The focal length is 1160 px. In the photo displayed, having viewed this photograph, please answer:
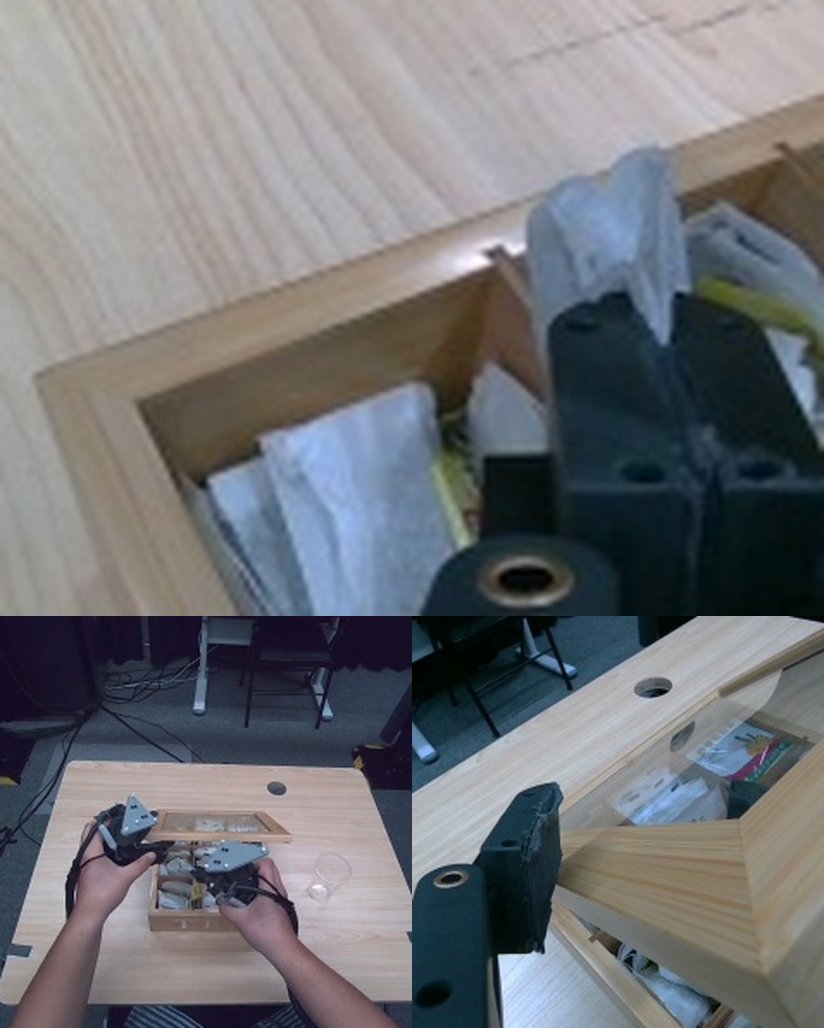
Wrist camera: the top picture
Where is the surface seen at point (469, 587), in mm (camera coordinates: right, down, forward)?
(4, 17, 69)

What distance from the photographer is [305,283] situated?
0.203 m

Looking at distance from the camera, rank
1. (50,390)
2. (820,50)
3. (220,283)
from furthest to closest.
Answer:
(820,50), (220,283), (50,390)

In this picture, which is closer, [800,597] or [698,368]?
[800,597]

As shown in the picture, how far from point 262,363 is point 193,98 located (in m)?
0.155

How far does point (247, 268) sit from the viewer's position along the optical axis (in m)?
0.298

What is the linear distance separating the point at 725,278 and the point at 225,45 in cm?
18.0

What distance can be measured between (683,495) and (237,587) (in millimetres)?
123

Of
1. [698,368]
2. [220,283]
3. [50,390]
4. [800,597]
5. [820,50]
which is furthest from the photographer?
[820,50]

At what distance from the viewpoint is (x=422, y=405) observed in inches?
8.72

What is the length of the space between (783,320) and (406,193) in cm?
12.8

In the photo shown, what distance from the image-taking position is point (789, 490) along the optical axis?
0.076m

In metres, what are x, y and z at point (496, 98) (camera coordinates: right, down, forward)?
(0.026, -0.062, 0.342)

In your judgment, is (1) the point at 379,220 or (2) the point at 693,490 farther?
(1) the point at 379,220

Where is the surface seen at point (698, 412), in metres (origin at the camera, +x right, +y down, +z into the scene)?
(0.022, 0.008, 0.088)

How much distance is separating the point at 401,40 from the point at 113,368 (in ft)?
0.628

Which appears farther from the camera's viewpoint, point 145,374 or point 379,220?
point 379,220

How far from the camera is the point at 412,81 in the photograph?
0.343m

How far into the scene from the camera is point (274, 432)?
0.678 feet

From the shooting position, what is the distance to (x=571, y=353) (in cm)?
10.2

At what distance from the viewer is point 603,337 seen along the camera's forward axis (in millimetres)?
108

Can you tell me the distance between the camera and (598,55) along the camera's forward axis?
1.166 ft
